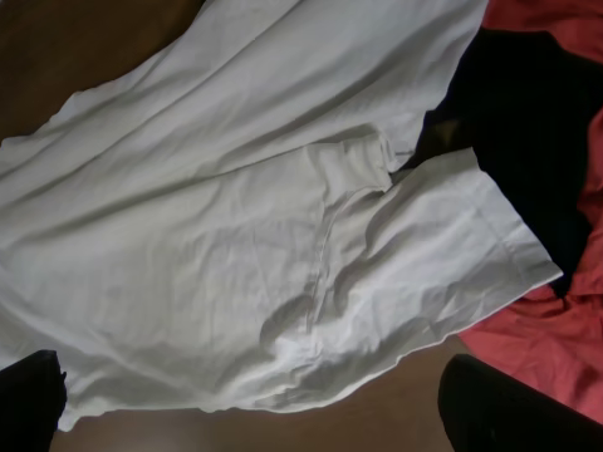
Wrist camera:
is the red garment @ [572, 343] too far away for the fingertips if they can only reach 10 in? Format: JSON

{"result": true}

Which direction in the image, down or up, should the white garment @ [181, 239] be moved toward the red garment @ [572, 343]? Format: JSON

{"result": "down"}

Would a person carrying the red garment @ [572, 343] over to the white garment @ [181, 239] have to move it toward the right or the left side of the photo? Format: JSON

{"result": "left"}

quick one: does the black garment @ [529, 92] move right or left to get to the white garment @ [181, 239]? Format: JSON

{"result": "left"}

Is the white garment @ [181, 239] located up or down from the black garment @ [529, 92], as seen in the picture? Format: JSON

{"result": "down"}

